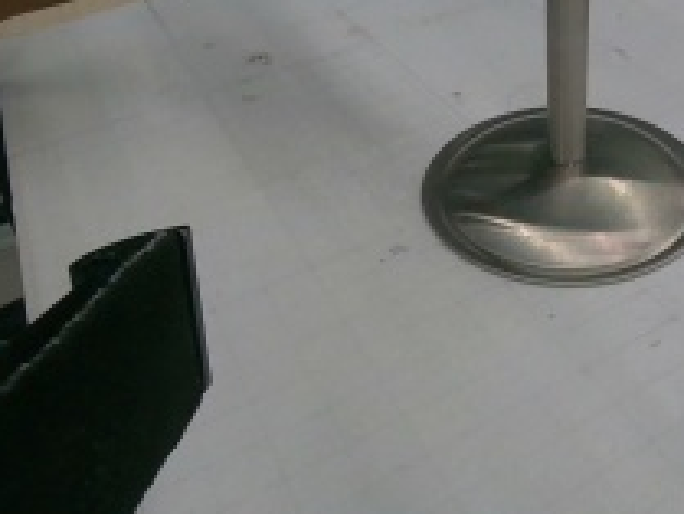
Work out how far pixel [427, 423] is from the camera's viewpoint. A rough figure will do.
=> Maybe 11 in.
Work out how far pixel [112, 469] is from the camera's viewpoint. A rough figure will do.
=> Maybe 3 in.
Work out how far pixel [489, 188] is from the camera's viewpoint. A rough figure will do.
=> Maybe 14 in.
Work out how far pixel [40, 106] is from the camera's viewpoint. A rough figure will do.
=> Maybe 20 in.
Work out how far pixel [289, 401] is from the camera's viewpoint. A rough figure will do.
=> Maybe 11 in.
Work out how far pixel [528, 34] is from the camera's viewpoint. A rough figure will do.
=> Maybe 19 in.
Please tell me the depth of pixel [558, 86] as seen from the camera. A rough figure will do.
=> Around 12 in.
What is the true 3D distance from pixel [558, 86] to pixel [112, 469]? A rough figure will do.
=> Roughly 11 in.
